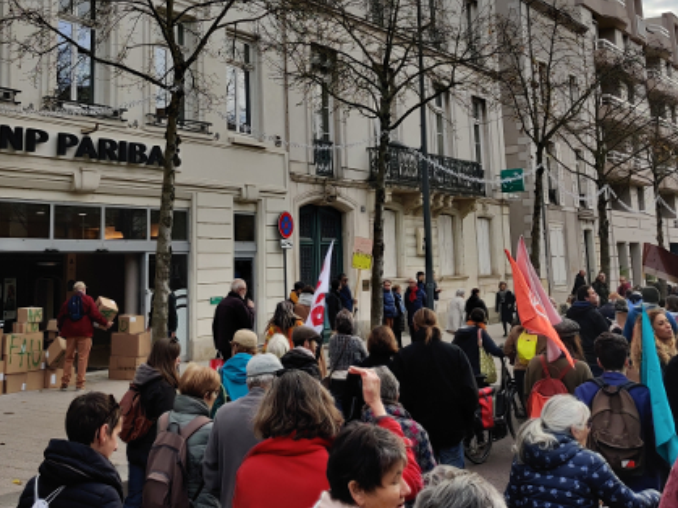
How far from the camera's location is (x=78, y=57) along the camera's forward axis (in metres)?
12.3

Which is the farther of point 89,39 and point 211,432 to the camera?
point 89,39

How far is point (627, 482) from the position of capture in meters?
4.49

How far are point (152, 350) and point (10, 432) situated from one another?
4259 mm

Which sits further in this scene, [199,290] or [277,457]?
[199,290]

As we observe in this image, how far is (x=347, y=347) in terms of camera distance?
20.3 ft

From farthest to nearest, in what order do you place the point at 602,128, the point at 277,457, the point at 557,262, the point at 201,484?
the point at 557,262 → the point at 602,128 → the point at 201,484 → the point at 277,457

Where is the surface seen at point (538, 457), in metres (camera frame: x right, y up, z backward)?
(0.91, -0.94, -3.30)

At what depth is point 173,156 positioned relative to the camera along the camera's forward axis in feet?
30.2

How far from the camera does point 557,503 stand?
326 centimetres

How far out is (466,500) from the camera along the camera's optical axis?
202 cm

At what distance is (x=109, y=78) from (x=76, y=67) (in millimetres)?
679

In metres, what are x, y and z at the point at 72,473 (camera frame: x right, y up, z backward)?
(-1.11, -0.91, -2.70)

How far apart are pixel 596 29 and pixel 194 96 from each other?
25.8m

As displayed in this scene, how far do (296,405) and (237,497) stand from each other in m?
0.45

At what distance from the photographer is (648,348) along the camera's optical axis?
500 centimetres

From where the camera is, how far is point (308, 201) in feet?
58.0

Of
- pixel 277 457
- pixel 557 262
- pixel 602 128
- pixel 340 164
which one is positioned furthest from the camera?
pixel 557 262

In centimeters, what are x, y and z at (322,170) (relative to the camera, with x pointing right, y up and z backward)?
(-49, 228, -1827)

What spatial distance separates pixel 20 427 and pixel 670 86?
4393 cm

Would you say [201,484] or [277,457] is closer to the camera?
[277,457]

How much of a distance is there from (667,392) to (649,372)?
573 millimetres

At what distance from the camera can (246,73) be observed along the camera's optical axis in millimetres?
16600
